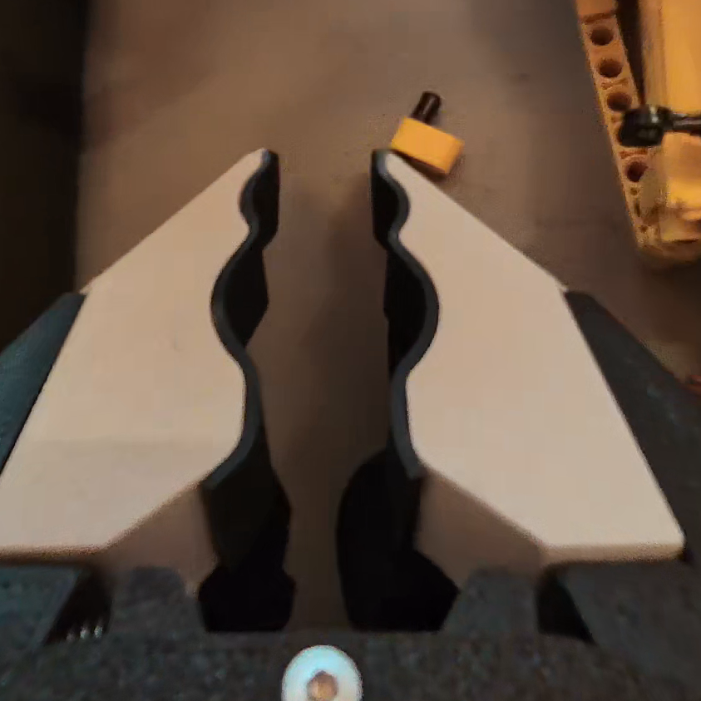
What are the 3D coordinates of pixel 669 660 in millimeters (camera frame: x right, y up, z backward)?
(26, -24, -61)

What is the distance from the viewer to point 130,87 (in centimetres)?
17.2

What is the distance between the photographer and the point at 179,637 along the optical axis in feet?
0.19

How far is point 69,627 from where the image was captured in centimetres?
6.4

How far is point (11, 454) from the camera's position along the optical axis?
2.93 inches

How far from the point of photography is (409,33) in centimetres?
15.5

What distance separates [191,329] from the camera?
0.291 ft

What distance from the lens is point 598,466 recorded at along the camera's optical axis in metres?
0.07

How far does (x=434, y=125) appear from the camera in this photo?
153 mm

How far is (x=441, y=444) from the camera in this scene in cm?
7.6
